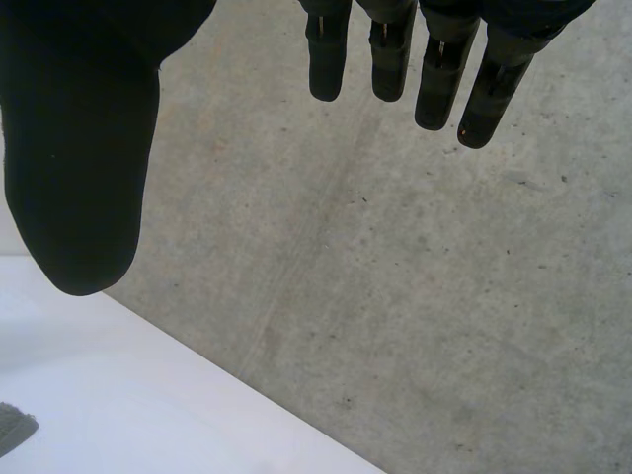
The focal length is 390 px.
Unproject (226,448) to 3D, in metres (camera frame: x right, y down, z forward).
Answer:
(-0.125, 0.312, 0.561)

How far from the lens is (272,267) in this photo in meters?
0.77

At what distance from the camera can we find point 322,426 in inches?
28.51

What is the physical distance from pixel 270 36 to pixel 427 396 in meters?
0.76

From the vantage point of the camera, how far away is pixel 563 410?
0.62 meters

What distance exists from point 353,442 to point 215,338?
33.1cm

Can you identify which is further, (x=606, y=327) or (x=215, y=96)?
(x=215, y=96)

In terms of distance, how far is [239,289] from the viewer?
0.79 metres

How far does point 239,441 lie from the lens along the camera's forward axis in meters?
0.59

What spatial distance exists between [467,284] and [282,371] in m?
0.38

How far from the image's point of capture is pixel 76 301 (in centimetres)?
77.9

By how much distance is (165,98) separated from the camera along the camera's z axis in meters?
0.86

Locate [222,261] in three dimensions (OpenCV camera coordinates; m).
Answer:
(-0.184, 0.056, 0.799)

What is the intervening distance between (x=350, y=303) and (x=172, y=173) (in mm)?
472

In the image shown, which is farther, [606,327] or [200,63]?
[200,63]

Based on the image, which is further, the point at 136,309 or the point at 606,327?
the point at 136,309

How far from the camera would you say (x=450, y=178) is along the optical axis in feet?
2.28

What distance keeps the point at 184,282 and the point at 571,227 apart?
73.1cm

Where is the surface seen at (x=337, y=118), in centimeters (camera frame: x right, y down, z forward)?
(4.8, -22.5, 75.6)

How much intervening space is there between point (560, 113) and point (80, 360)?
0.89 m

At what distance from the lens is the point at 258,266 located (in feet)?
2.55
